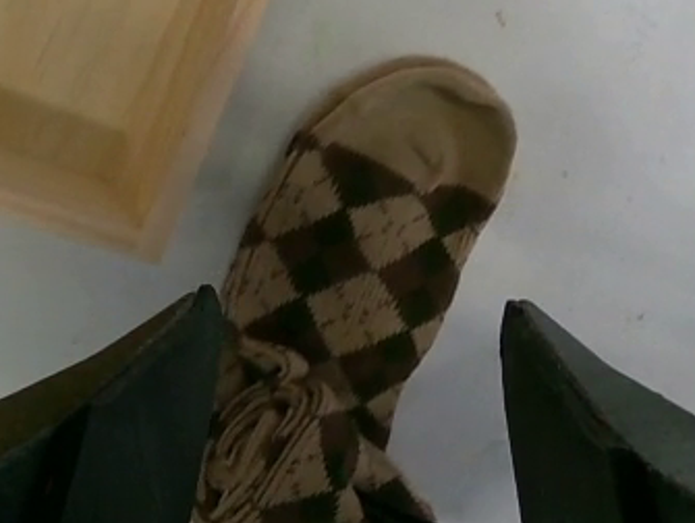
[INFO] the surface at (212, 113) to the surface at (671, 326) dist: 25 cm
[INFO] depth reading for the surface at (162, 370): 11 cm
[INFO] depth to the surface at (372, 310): 26 cm
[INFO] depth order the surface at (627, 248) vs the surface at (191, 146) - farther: the surface at (627, 248)
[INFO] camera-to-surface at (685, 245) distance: 34 cm
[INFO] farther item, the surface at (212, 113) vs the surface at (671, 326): the surface at (671, 326)
